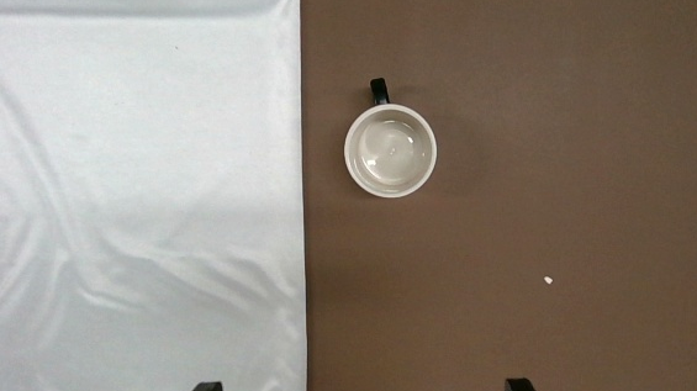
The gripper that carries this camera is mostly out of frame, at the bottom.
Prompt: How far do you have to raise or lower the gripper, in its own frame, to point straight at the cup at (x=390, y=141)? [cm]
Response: Go 9.9 cm up.

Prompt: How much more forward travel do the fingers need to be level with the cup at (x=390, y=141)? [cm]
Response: Looks like 42.9 cm.

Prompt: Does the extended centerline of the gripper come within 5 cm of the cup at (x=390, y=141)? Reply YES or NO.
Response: NO

